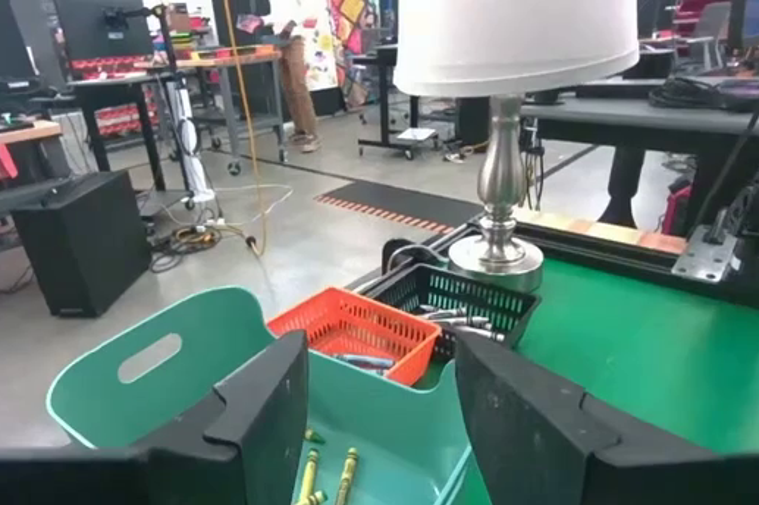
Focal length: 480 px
Operator: Determine the axial distance between the fingertips and the teal bin seen at (386,419). Report lengths in millimeters. Roughly is fine.
Robot: 221 mm.
Operator: How far does the teal bin seen at (386,419) sit to either side of the jaws (millimeters)? Roughly is fine.
Robot: My estimate is 26 mm right.
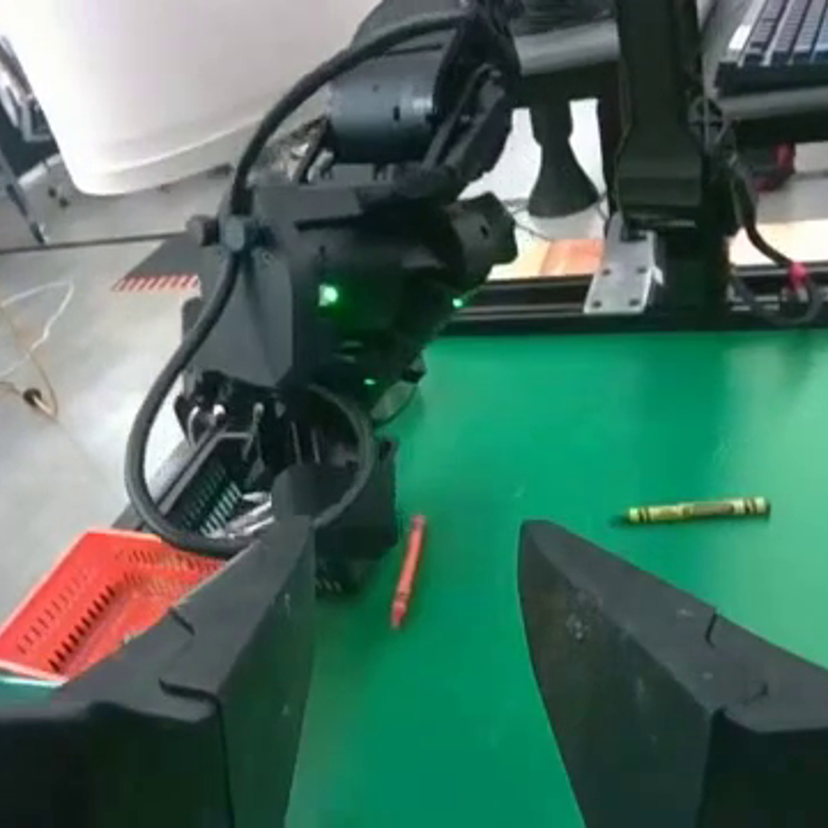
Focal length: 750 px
Operator: Determine the axial distance between the fingertips and the yellow-green crayon seen at (741,507). Report lengths in millimeters. Roughly is fine.
Robot: 306 mm.
Operator: How far does the yellow-green crayon seen at (741,507) sit to either side of the jaws (millimeters)? Roughly is fine.
Robot: My estimate is 224 mm right.
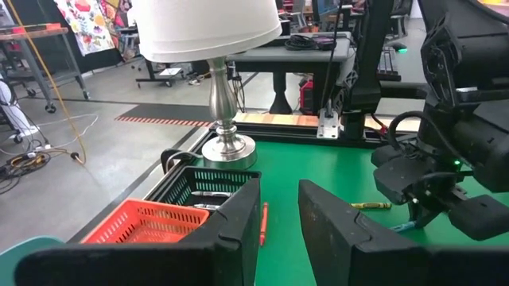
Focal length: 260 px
Operator: Determine the axial distance between the fingertips and the black basket seen at (196,179). Report lengths in millimeters. Roughly is fine.
Robot: 357 mm.
Operator: How far does the black basket seen at (196,179) sit to either side of the jaws (millimeters)? Roughly is fine.
Robot: My estimate is 129 mm left.
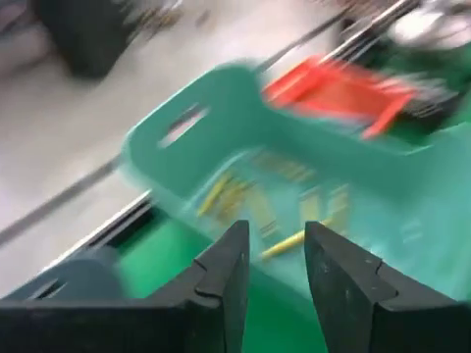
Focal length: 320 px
Operator: Determine the axial distance between the fingertips and the teal bin seen at (428,190). Report lengths in millimeters. Roughly is fine.
Robot: 177 mm.
Operator: How far does the orange bin seen at (335,88) sit to either side of the jaws (millimeters)? Roughly is fine.
Robot: My estimate is 109 mm right.
